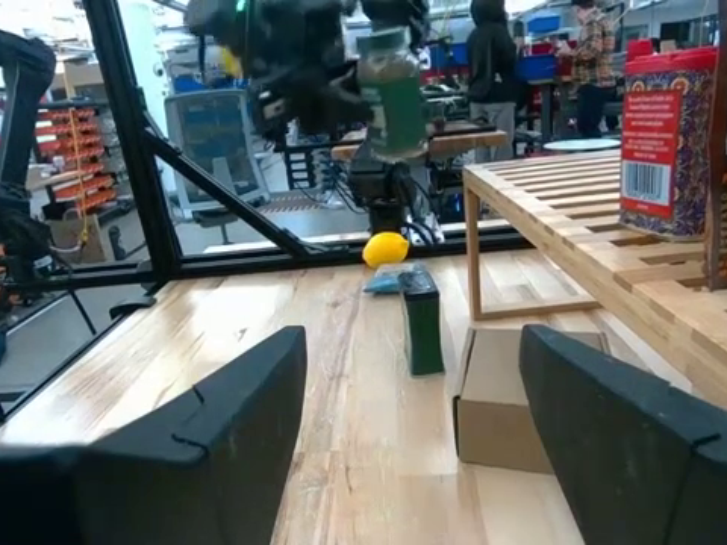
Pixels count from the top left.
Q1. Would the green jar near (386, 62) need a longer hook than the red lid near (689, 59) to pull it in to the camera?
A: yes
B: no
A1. A

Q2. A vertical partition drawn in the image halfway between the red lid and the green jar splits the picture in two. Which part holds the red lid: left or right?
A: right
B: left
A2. A

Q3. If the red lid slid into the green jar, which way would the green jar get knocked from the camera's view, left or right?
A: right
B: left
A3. B

